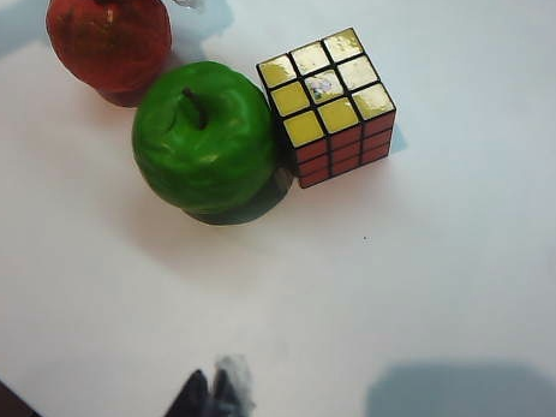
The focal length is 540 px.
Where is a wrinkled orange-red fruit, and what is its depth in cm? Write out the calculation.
Location: (108, 30)
Endpoints: (46, 22), (167, 57)
Apparent size = √((167 - 46)² + (57 - 22)²) = 126 px
Physical size ≈ 7.1 cm
Depth = focal length · physical size / apparent size = 540 · 7.1 / 126 = 30.4 cm
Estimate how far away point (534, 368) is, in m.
0.276
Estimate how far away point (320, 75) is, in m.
0.289
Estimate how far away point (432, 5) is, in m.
0.364
